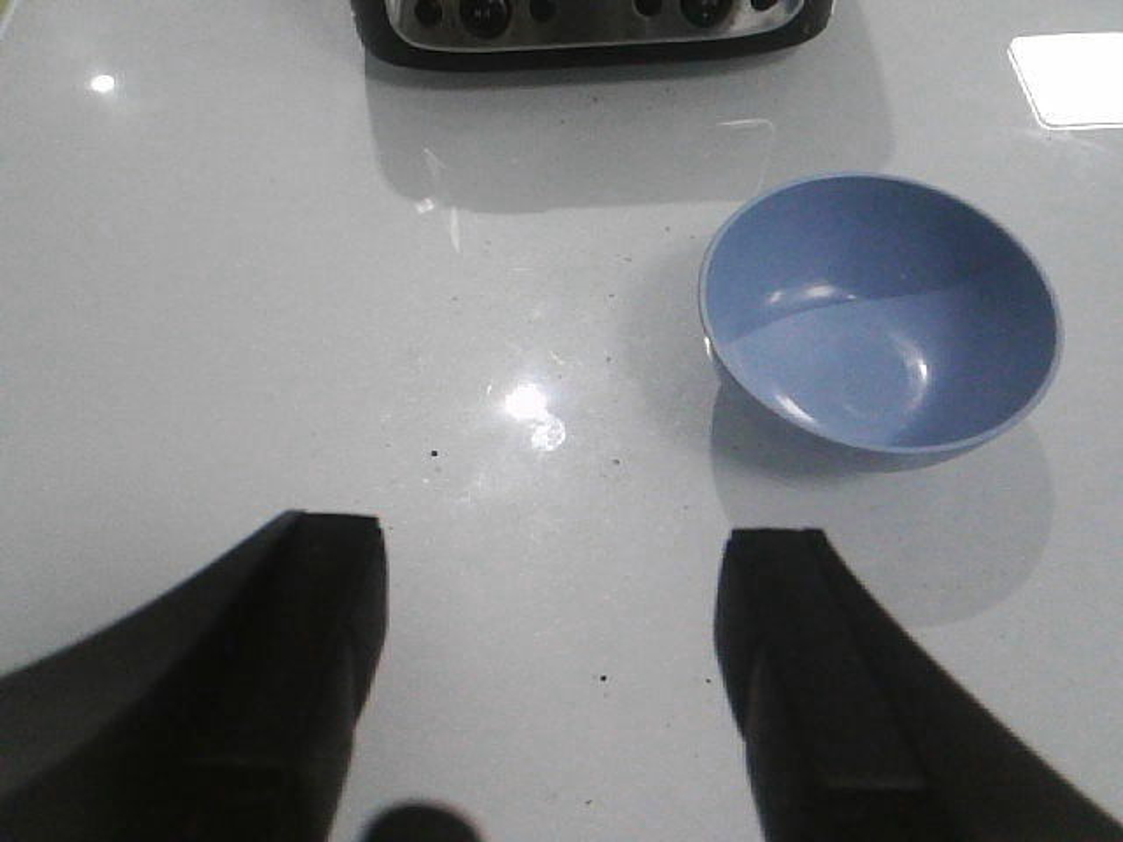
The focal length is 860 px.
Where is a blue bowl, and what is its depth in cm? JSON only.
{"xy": [881, 313], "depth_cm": 38.9}
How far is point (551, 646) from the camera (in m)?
0.324
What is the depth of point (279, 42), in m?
0.522
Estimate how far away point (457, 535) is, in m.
0.348
